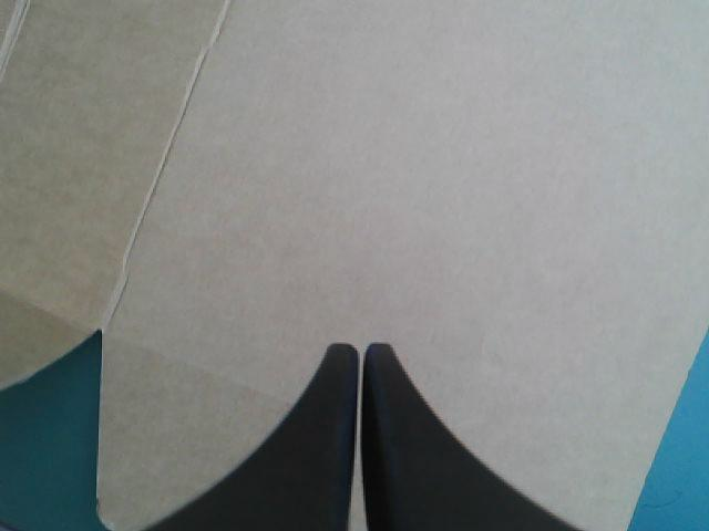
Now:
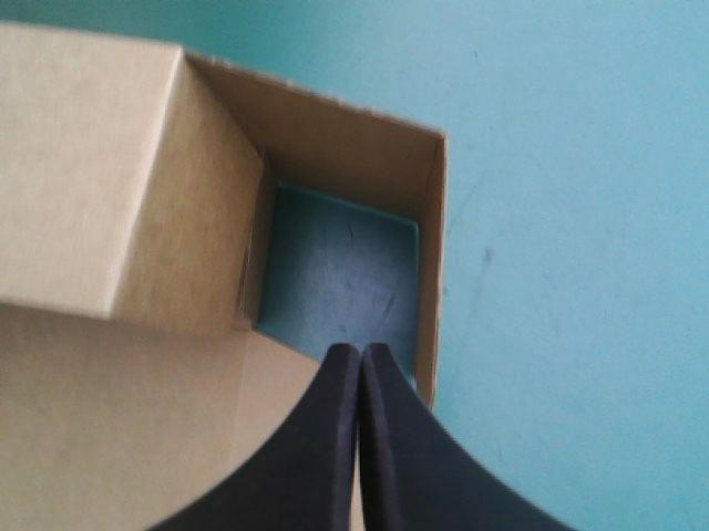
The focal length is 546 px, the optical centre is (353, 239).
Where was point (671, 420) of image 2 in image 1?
out of view
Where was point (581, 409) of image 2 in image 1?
out of view
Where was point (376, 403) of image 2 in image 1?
on the gripper
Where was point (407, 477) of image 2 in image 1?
on the gripper
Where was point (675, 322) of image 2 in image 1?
out of view
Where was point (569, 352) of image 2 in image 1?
out of view
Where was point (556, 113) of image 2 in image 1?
out of view
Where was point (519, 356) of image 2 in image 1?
out of view
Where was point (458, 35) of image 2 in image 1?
out of view
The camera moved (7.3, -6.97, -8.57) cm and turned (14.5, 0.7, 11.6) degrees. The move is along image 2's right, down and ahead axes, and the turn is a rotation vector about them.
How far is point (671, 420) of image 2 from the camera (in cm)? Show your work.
Match in image 1: out of view, so can't triangulate
Estimated depth ≈ 34.8 cm
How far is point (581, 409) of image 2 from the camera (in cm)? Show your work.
Match in image 1: out of view, so can't triangulate
Estimated depth ≈ 35.2 cm
